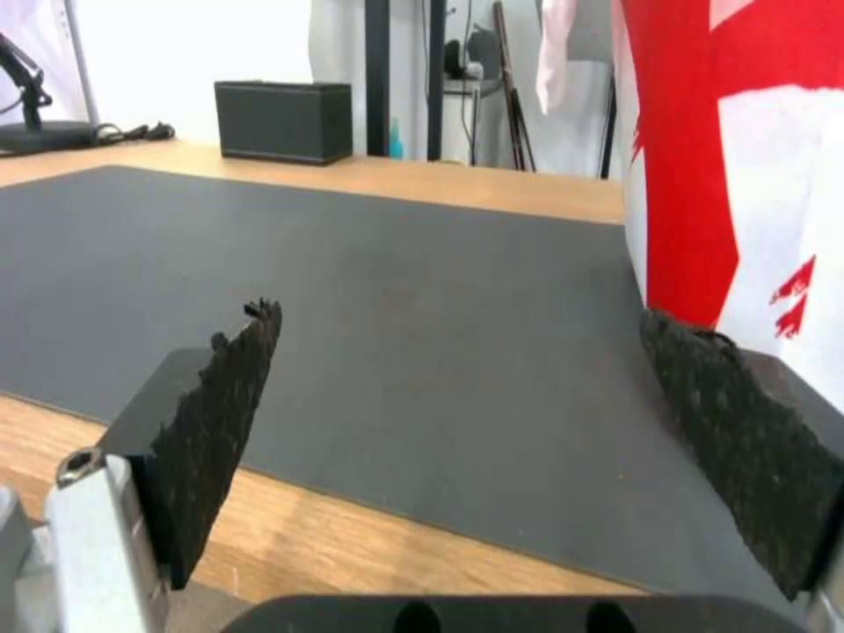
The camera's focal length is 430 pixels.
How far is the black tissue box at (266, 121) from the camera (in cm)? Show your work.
Real size ≈ 23.0 cm
Opposite edges: (218, 120), (350, 125)
Size in pixels = sqrt((350 - 218)^2 + (125 - 120)^2) = 132 px
Distance = focal length * real size / size in pixels = 430 * 23.0 / 132 = 74.9 cm
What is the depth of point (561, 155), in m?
2.908
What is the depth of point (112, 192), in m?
0.578
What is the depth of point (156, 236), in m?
0.459
